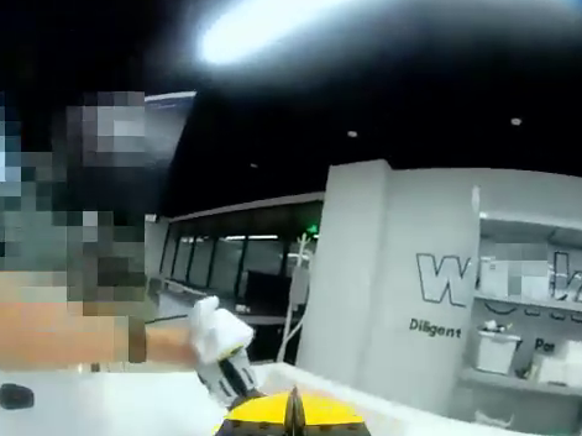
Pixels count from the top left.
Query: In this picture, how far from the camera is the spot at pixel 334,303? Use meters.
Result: 2.454
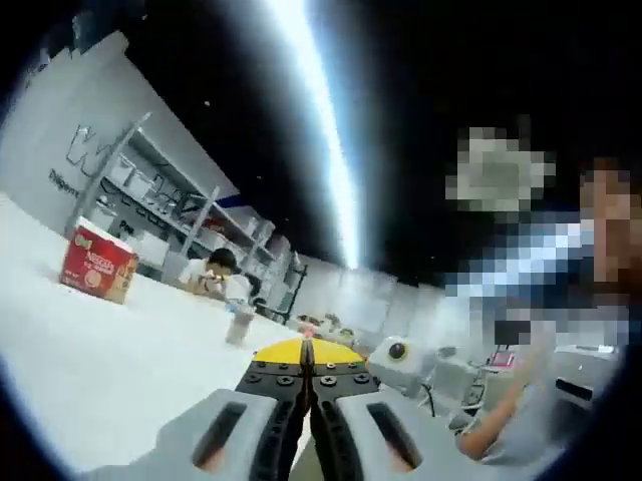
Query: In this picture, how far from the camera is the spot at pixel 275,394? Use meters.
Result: 0.056
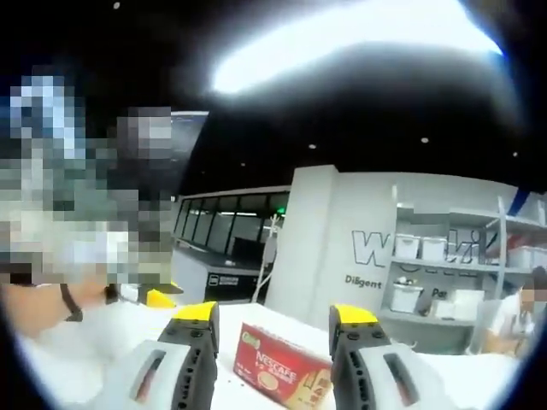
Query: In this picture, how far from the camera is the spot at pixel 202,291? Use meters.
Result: 2.000
